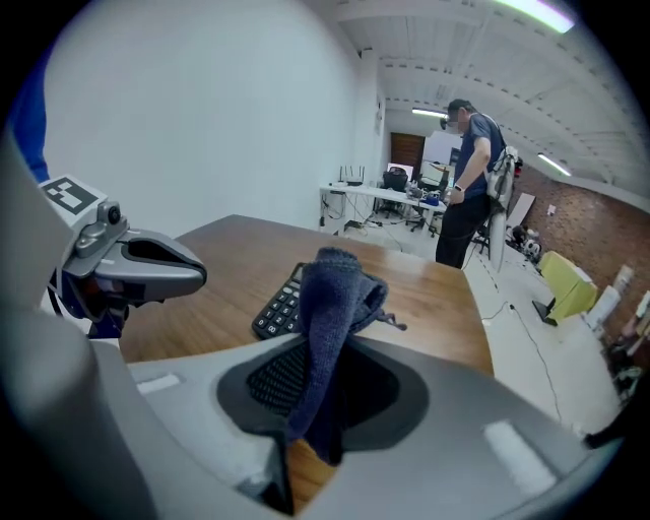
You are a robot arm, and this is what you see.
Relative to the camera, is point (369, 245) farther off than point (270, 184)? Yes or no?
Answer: No.
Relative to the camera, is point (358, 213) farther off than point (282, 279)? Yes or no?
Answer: Yes.
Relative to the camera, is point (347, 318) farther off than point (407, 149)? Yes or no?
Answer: No.
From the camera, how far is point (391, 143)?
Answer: Depth: 473.5 centimeters.
